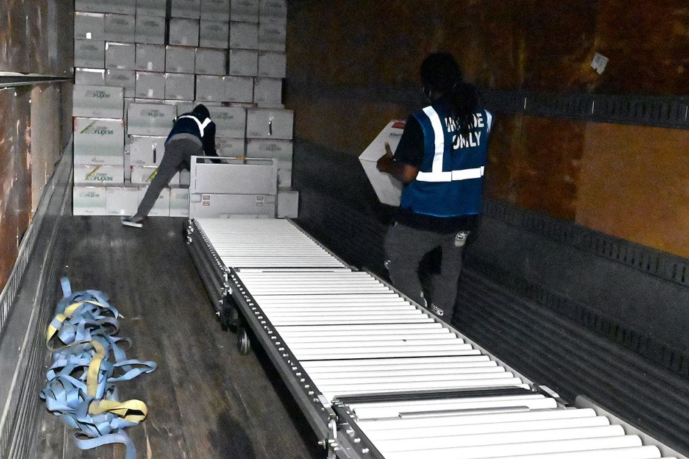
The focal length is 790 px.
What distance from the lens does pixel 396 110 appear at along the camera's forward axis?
5842mm

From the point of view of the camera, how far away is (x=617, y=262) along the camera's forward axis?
328cm

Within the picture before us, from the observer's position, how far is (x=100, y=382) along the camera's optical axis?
3670 mm

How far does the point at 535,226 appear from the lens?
3.89 m

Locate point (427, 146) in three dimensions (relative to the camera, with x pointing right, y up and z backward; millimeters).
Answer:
(411, 410, -3897)

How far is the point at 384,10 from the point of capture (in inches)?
240

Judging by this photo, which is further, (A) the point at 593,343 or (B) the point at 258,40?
(B) the point at 258,40

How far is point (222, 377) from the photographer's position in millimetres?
4116

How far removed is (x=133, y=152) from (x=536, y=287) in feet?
18.5

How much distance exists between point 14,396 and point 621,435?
1.80m

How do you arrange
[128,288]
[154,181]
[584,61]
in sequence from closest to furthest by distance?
[584,61], [128,288], [154,181]

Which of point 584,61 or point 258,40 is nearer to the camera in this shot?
point 584,61

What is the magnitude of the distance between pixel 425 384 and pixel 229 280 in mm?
1929

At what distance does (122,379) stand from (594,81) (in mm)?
2630

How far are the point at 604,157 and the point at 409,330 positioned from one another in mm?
1120

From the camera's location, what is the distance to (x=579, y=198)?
3560 millimetres

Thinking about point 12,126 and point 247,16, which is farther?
point 247,16

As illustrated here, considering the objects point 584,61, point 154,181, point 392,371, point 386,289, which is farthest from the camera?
point 154,181

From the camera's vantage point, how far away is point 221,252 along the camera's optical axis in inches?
203

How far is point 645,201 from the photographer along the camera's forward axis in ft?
10.2

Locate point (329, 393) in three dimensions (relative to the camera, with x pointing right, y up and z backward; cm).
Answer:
(-5, -55, -268)

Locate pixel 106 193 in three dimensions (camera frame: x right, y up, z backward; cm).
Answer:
(-251, 38, -823)

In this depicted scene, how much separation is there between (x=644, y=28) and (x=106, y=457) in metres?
2.73
